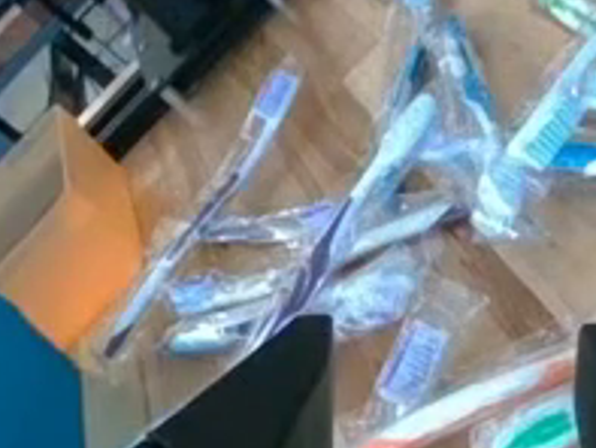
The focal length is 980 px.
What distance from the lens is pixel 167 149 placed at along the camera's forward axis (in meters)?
0.711

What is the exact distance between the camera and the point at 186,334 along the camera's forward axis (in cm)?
49.4

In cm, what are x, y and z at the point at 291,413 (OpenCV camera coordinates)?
(0.0, 1.6, 8.1)

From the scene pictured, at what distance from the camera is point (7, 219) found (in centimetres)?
75.1

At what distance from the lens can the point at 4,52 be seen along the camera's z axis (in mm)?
1807

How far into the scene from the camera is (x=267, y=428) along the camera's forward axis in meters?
0.079

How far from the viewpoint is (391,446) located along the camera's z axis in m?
0.334

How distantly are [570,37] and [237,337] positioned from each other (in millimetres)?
203

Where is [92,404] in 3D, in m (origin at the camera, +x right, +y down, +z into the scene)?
(-0.111, 0.098, 0.544)

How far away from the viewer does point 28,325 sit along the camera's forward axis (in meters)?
0.566

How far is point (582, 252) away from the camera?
33.2cm

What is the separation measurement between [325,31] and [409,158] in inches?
9.52

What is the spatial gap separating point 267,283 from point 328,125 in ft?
0.370

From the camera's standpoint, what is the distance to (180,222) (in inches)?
23.79

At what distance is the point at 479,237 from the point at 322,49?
0.890ft

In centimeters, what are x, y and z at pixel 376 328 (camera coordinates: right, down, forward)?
(3.2, 4.1, 39.0)
